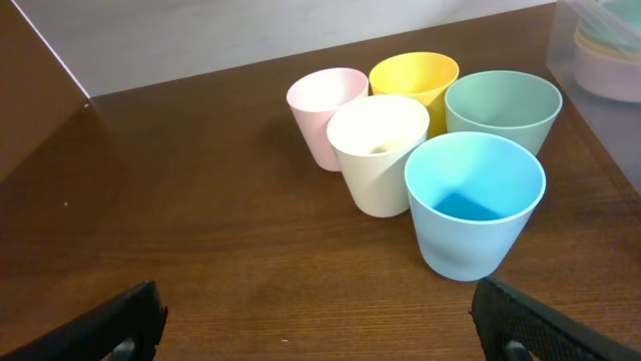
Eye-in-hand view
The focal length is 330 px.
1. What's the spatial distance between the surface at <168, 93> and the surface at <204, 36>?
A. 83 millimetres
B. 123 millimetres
B. 123 millimetres
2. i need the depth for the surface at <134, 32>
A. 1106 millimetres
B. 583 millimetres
B. 583 millimetres
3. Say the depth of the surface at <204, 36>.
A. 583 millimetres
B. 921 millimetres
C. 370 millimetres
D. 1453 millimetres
A. 583 millimetres
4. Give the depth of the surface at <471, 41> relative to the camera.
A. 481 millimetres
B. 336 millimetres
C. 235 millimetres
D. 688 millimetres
A. 481 millimetres
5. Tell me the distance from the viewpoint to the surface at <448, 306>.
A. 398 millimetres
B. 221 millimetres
B. 221 millimetres
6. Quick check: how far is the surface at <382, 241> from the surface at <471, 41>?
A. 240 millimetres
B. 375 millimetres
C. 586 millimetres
B. 375 millimetres
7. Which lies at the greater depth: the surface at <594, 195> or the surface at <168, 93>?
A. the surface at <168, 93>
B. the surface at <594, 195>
A. the surface at <168, 93>
